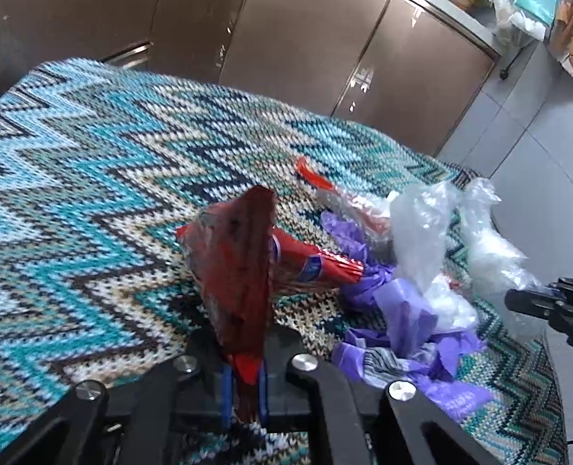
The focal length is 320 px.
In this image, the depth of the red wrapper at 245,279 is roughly 2.8 inches.
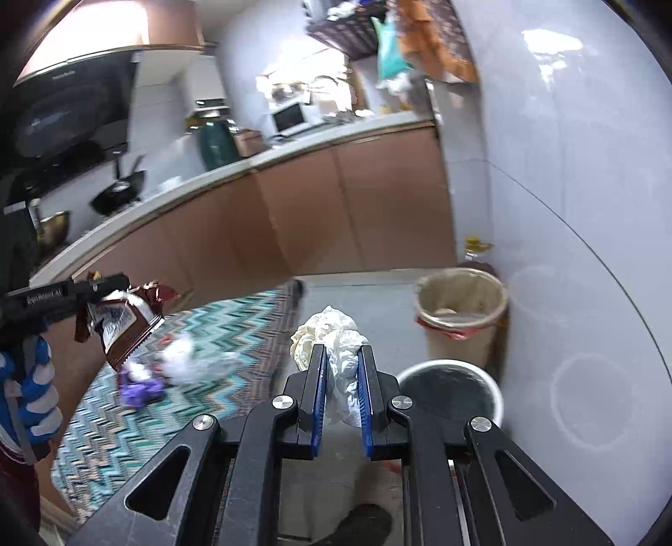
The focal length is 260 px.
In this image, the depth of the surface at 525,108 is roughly 9.8 inches.
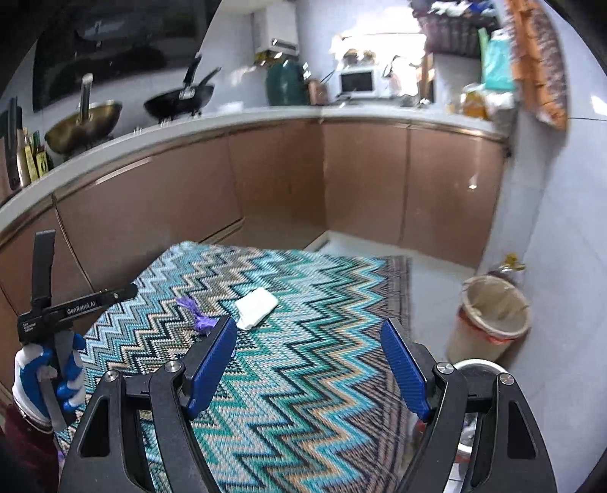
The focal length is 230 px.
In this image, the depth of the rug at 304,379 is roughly 10.5 inches.
